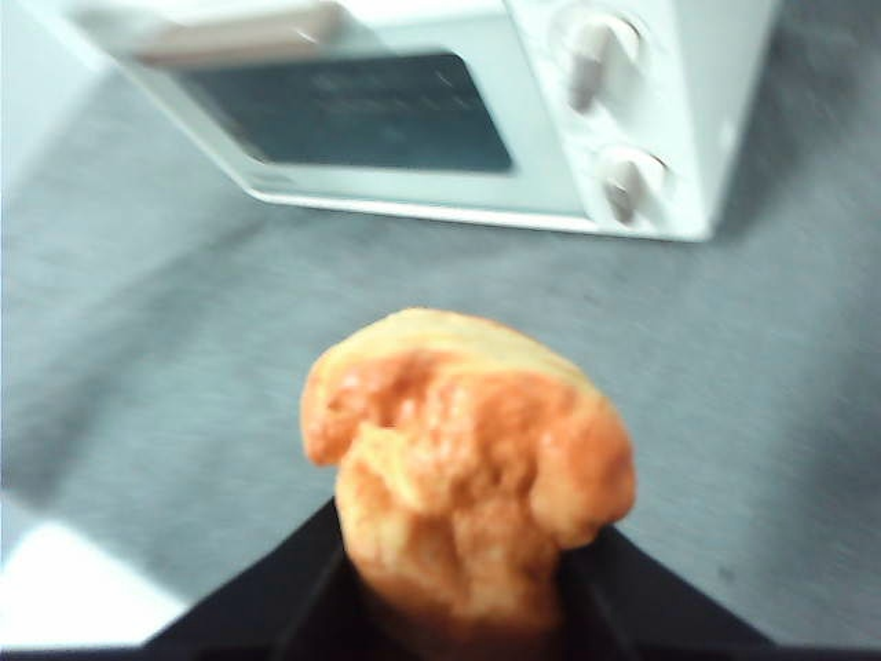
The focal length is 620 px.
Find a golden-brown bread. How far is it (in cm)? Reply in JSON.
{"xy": [468, 455], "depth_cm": 7.8}
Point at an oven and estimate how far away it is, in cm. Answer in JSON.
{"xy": [413, 124], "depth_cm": 35.6}
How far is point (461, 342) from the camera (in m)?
0.095
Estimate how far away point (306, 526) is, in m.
0.093
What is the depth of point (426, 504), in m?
0.077
